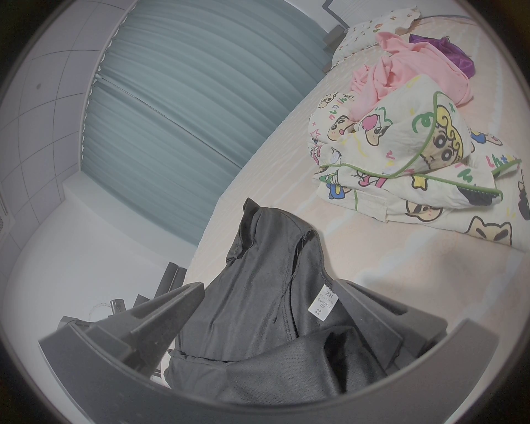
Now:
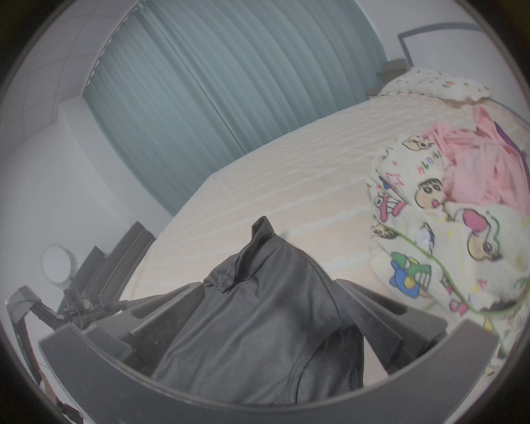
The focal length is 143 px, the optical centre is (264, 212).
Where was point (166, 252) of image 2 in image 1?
[199, 266]
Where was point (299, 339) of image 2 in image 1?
[284, 262]
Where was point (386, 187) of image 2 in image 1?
[316, 142]
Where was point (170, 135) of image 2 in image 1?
[173, 177]
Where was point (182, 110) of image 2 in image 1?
[175, 152]
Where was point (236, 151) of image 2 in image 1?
[233, 169]
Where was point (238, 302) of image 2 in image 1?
[248, 261]
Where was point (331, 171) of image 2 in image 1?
[296, 151]
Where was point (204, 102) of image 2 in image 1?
[190, 139]
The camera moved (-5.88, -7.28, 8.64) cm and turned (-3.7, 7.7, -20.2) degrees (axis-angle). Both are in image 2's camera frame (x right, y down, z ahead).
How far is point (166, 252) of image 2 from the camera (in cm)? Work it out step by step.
Match in image 1: (199, 266)
Lens distortion: too large to triangulate
Estimated depth ≈ 47.4 cm
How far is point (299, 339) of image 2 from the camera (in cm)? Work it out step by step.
Match in image 1: (284, 262)
Lens distortion: too large to triangulate
Estimated depth ≈ 11.6 cm
